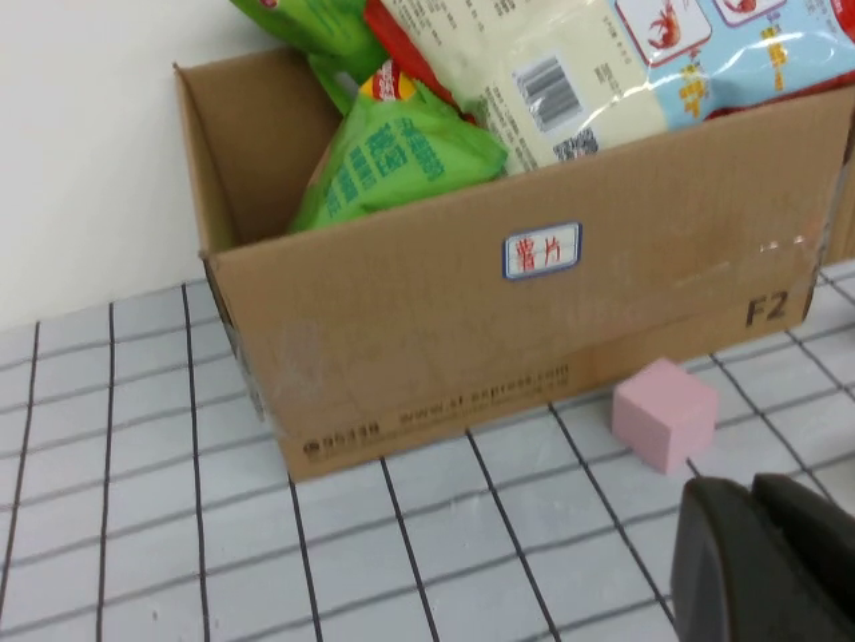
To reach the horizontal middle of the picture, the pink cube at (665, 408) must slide left.
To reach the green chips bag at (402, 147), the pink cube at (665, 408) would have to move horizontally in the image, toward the left.
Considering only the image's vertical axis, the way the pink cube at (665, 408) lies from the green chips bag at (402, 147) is down.
